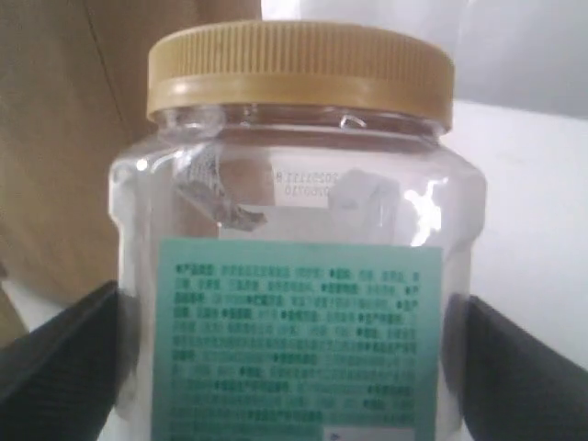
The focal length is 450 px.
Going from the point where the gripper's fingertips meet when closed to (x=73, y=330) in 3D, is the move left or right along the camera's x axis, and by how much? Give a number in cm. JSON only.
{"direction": "left", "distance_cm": 4.1}

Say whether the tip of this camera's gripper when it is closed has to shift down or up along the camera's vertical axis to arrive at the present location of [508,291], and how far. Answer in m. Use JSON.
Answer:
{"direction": "down", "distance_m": 0.047}

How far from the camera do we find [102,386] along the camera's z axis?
94 mm

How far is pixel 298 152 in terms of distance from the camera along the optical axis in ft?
0.271

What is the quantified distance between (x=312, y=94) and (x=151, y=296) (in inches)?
1.83

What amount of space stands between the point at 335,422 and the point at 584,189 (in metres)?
0.502

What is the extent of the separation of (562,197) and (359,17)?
39.1cm

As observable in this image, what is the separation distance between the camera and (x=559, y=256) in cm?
41.5

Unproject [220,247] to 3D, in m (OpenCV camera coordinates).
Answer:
(-0.013, 0.009, 0.081)

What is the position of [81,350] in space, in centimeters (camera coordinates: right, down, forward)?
(-3.9, 2.8, 8.4)

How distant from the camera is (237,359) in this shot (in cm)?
8.0

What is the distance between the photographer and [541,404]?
2.92 inches

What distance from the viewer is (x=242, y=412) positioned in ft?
0.260

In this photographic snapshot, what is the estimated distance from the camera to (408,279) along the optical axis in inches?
3.22

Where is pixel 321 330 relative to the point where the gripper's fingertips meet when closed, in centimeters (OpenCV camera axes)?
(0.6, -0.9, -4.0)

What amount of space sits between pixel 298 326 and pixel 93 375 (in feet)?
0.139

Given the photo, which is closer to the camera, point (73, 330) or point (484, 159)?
point (73, 330)

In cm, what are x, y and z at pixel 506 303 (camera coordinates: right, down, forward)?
(17.8, 8.7, 38.0)

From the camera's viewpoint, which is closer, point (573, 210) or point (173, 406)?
point (173, 406)

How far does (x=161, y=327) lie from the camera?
0.080 meters

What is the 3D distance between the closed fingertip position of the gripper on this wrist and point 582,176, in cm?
49.3

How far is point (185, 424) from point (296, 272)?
0.033 meters

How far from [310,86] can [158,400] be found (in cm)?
6.1

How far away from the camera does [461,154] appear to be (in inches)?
21.14

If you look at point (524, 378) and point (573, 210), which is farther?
point (573, 210)
